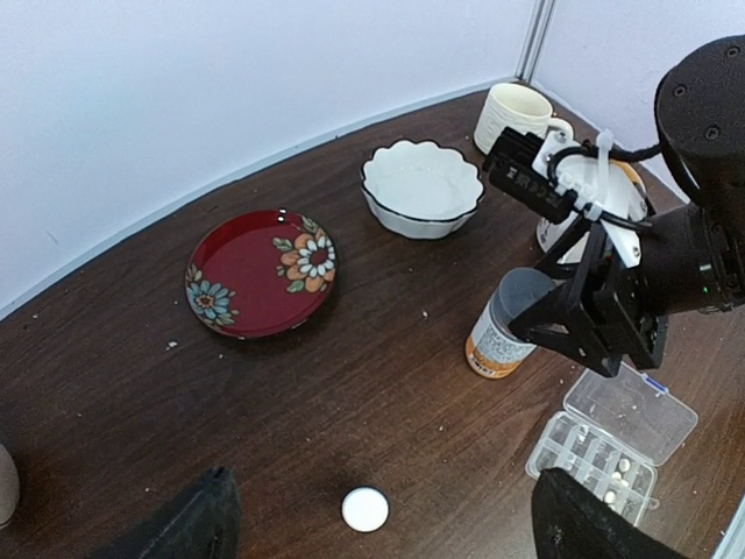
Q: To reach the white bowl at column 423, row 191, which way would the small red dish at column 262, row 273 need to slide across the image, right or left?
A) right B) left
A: A) right
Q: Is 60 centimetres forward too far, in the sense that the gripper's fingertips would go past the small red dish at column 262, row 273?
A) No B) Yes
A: B) Yes
